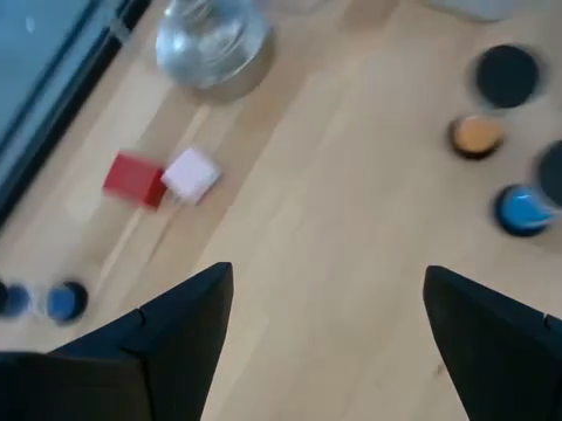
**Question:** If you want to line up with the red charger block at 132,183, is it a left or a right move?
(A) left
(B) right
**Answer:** A

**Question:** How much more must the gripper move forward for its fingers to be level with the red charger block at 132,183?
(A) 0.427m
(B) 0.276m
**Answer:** B

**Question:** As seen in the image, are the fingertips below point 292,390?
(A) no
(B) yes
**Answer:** A

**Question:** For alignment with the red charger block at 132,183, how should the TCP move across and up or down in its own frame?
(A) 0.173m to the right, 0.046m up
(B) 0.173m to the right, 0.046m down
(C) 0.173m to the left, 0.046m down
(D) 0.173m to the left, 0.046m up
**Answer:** C

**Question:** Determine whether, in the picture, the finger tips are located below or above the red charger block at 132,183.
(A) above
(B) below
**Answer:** B

